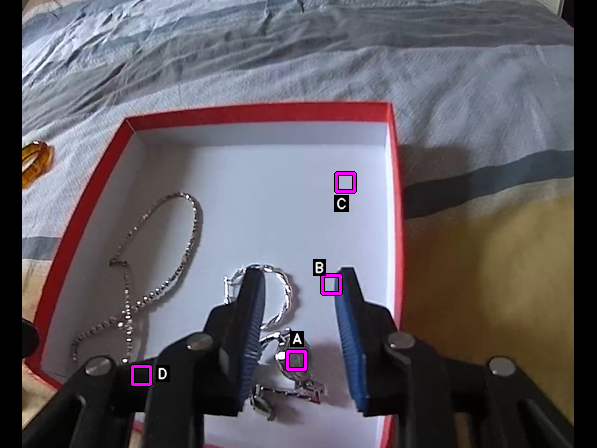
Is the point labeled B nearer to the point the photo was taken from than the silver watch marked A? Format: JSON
{"result": false}
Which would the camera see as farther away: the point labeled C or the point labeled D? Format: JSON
{"result": "point labeled C"}
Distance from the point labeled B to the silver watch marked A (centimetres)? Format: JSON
{"result_cm": 4.9}
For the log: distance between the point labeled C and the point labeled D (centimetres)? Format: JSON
{"result_cm": 17.7}
